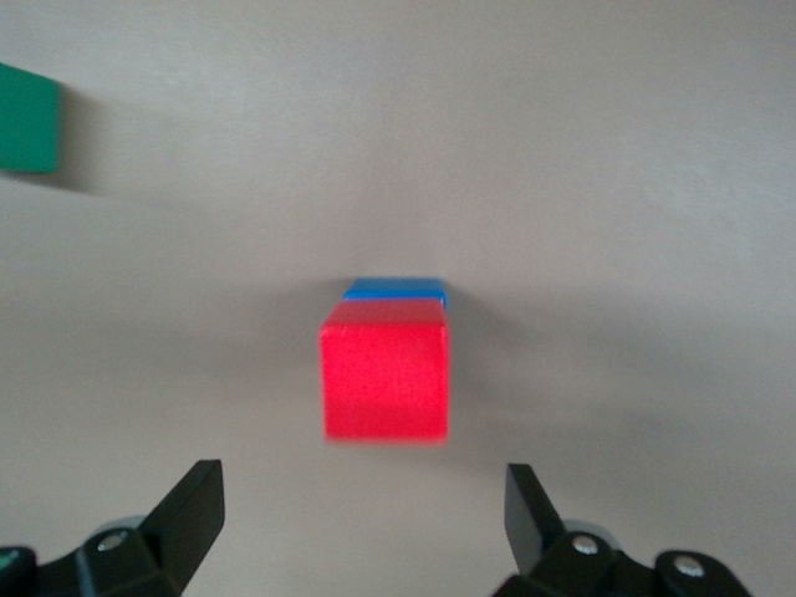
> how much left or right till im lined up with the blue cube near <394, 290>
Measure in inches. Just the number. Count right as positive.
+0.3
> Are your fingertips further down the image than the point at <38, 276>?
yes
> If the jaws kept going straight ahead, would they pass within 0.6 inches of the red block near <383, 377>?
no
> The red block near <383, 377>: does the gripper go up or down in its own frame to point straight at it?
up
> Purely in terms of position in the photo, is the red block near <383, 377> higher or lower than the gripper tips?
higher
